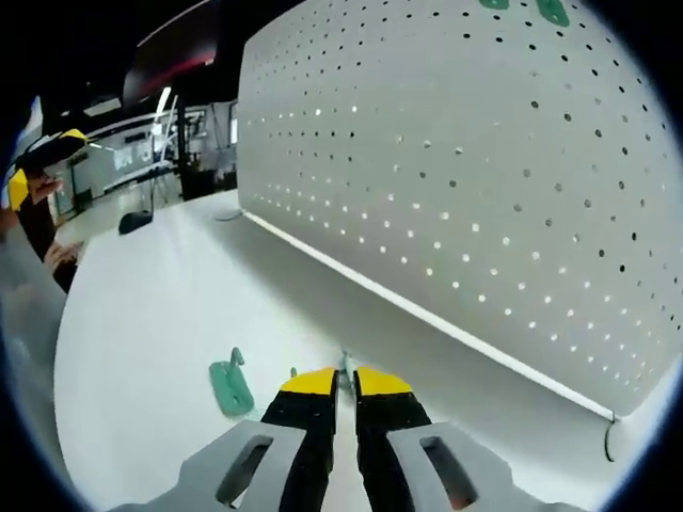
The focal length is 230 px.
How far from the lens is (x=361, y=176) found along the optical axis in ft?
0.660

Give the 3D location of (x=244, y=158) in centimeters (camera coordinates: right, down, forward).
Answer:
(-18.1, -19.1, 34.6)

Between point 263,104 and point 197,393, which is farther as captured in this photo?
point 263,104

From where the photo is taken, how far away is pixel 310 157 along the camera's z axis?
0.238 metres

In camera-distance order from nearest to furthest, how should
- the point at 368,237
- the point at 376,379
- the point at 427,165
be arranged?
the point at 376,379 < the point at 427,165 < the point at 368,237

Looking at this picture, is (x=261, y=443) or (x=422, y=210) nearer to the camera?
(x=261, y=443)

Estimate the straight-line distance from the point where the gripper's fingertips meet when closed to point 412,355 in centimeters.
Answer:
6.3

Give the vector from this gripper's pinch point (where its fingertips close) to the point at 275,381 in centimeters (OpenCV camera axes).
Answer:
(-6.0, 2.7, 1.1)

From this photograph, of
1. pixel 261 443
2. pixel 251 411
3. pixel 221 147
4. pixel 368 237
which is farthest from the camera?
pixel 221 147

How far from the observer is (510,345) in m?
0.149

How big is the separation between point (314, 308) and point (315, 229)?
106mm

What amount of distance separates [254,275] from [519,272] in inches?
10.21

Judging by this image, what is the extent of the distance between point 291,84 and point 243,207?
0.262 meters

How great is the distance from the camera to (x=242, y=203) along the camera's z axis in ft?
1.332

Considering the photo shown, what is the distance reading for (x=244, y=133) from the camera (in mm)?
323

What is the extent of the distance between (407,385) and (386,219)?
15.0 cm

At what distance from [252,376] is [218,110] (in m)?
5.343

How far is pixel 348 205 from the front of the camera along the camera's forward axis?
0.225 metres

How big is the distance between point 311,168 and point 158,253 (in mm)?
272

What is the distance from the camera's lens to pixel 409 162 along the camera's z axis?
16.4cm

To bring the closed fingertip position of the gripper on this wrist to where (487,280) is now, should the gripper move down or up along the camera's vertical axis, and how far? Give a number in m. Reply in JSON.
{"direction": "up", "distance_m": 0.043}

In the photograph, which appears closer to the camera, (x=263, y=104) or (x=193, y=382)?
(x=193, y=382)

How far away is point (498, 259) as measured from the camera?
0.141 m

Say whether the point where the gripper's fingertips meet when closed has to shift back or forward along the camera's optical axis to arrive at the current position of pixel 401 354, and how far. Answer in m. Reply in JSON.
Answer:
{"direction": "forward", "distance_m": 0.042}

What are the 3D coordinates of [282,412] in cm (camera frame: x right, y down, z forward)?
(-2.2, 5.2, 6.5)

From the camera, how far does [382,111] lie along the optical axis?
160 millimetres

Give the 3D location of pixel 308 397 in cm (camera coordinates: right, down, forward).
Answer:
(-1.4, 5.1, 7.5)
